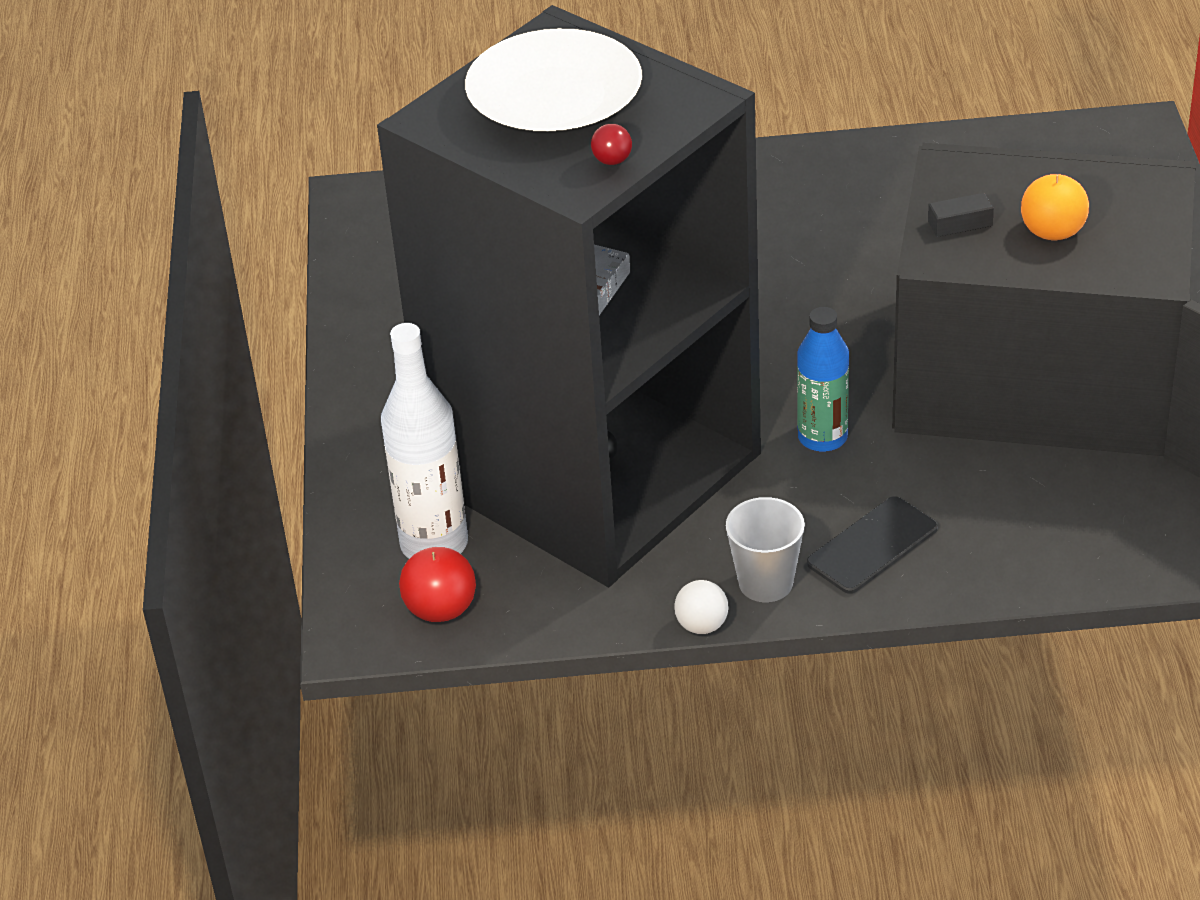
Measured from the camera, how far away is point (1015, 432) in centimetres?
291.2

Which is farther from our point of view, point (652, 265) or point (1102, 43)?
point (1102, 43)

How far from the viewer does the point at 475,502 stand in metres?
2.879

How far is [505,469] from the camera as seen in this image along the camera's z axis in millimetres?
2797

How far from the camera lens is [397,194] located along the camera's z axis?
263.7 cm

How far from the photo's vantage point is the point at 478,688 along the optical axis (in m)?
3.821

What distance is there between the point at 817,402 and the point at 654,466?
196 mm

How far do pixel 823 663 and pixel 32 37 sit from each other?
7.528ft

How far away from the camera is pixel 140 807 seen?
3.689 m

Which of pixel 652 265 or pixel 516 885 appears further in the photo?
pixel 516 885

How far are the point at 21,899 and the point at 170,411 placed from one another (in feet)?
3.465

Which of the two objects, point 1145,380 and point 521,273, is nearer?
point 521,273

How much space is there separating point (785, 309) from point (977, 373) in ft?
1.084

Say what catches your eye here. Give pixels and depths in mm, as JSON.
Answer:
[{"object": "ball", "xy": [611, 144], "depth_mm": 2493}, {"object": "plate", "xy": [553, 79], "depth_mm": 2626}]

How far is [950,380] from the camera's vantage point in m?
2.878

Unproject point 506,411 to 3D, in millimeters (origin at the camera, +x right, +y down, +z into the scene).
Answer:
(-99, -41, 2730)

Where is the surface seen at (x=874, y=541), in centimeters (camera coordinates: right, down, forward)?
(29.8, 9.9, 280.9)

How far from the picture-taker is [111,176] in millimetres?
4809
